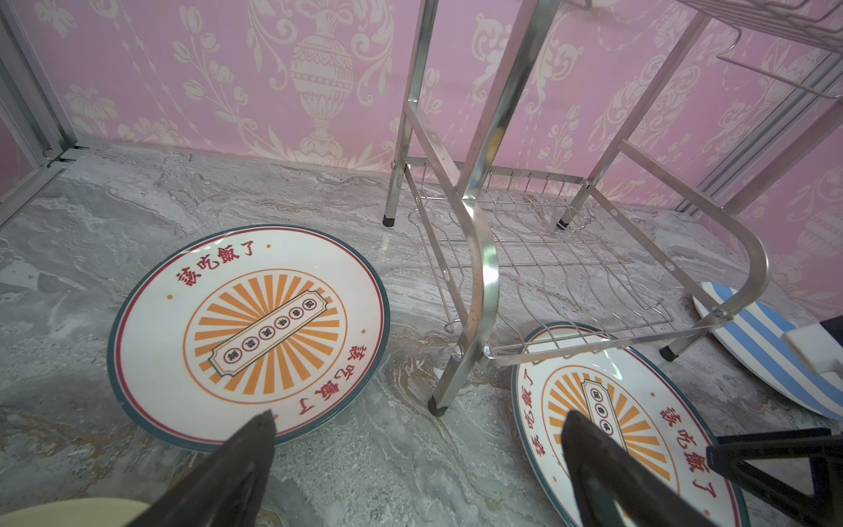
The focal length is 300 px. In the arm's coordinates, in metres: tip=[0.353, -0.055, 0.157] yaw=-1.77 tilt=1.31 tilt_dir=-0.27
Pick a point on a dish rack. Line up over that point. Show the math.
Dish rack: pixel (528, 258)
Where the gripper would land: (359, 516)
Offset right in the image ≈ 0.202 m
Offset up in the image ≈ 0.281 m
Image right, in the arm's axes = (cos(yaw), sin(yaw)) = (cos(-1.77), sin(-1.77)) = (-0.198, -0.980)
Image up, in the arm's axes = (-sin(yaw), cos(yaw)) = (0.980, -0.198)
Move = offset right × image right + offset up × image up = 0.202 × (-0.198, -0.980) + 0.281 × (0.980, -0.198) = (0.235, -0.254) m
Goal = tip + move = (0.353, -0.055) + (0.235, -0.254) = (0.588, -0.309) m
Length of the move = √(0.235² + (-0.254)²) = 0.346 m
Lined up before moving (within 0.02 m)? 0.346 ≥ 0.02, so no
